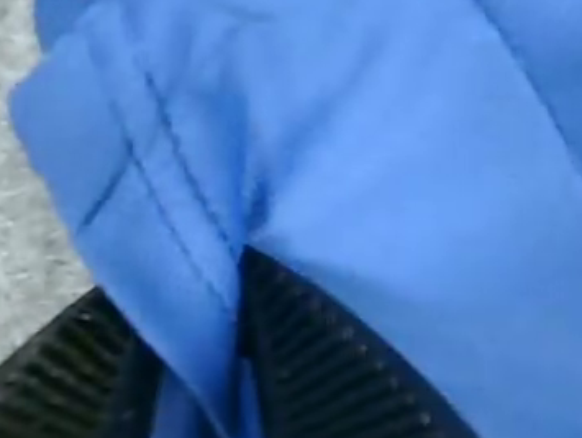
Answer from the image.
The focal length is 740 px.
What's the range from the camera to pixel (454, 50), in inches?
I'd estimate 3.8 inches.
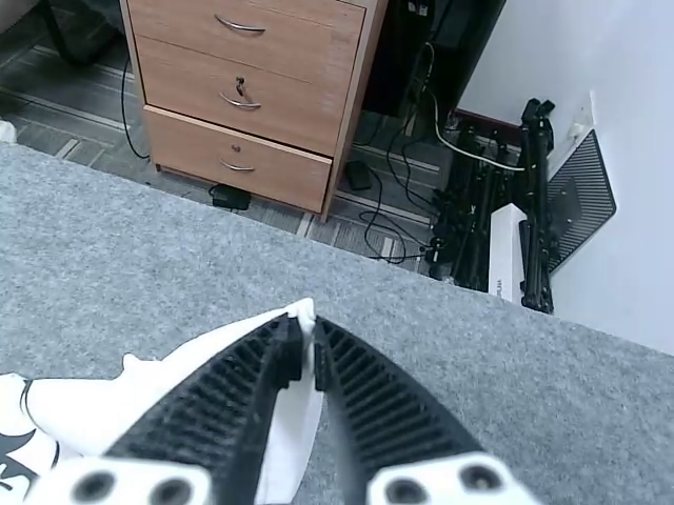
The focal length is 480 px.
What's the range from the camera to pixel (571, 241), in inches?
I'd estimate 36.7 inches.
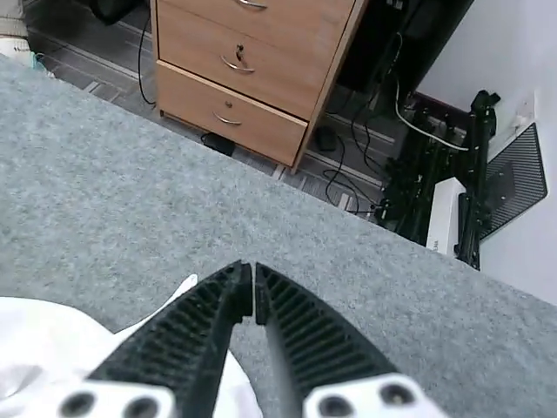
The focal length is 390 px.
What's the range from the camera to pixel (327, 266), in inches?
I'd estimate 13.2 inches.
